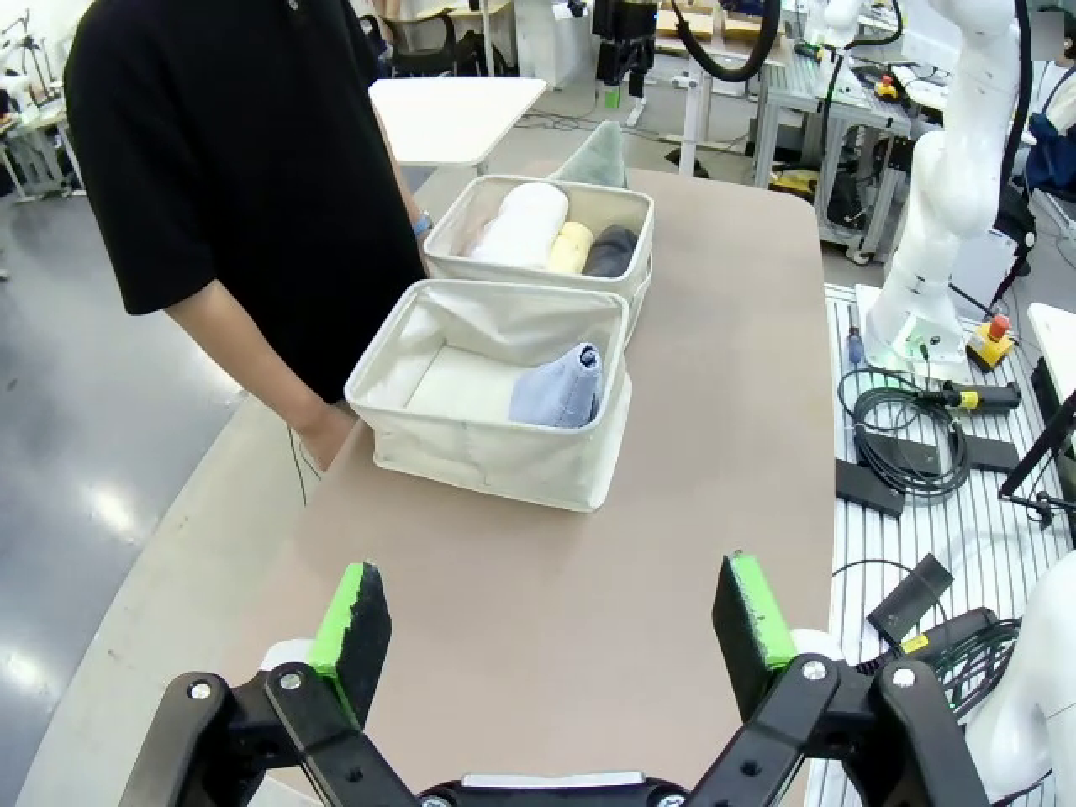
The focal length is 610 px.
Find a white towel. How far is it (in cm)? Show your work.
Pixel: (516, 239)
Endpoints: (497, 215), (556, 240)
Apparent size = √((556 − 497)² + (240 − 215)²) = 64 px
Physical size ≈ 9.0 cm
Distance from the camera = focal length × physical size ÷ apparent size = 610 × 9.0 ÷ 64 = 85.8 cm
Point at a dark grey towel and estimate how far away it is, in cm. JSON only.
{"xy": [614, 247], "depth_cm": 85.5}
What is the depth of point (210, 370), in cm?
217.9
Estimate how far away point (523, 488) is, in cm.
65.8
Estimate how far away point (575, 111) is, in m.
4.145
